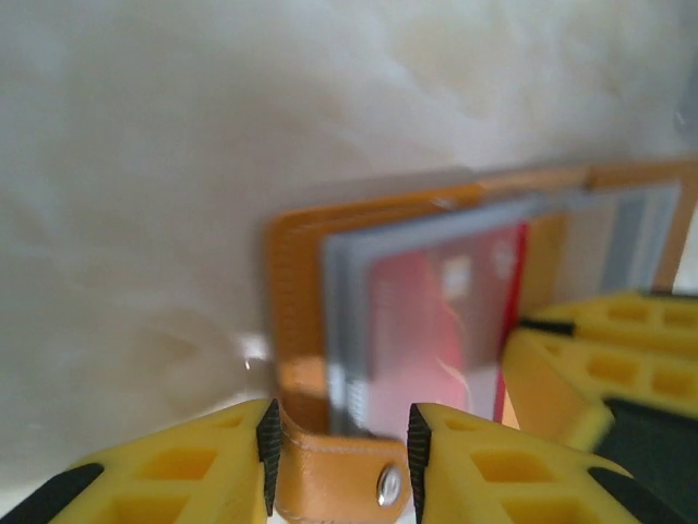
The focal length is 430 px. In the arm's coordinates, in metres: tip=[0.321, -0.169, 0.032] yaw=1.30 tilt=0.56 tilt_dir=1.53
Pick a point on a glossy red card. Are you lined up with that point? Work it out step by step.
Glossy red card: at (436, 317)
Spot straight below the gripper: (319, 393)
Error right in the image ≈ 0.032 m
Error up in the image ≈ 0.014 m
Image right, in the arm's axes = (cos(yaw), sin(yaw)) = (cos(1.30), sin(1.30)) = (0.267, 0.964)
Image up, in the arm's axes = (-sin(yaw), cos(yaw)) = (-0.964, 0.267)
Move = error right × image right + error up × image up = 0.032 × (0.267, 0.964) + 0.014 × (-0.964, 0.267) = (-0.005, 0.035) m
New position = tip + move = (0.321, -0.169) + (-0.005, 0.035) = (0.316, -0.134) m
Distance to move = √((-0.005)² + 0.035²) = 0.035 m
Lined up (within 0.02 m)? 0.035 ≥ 0.02, so no
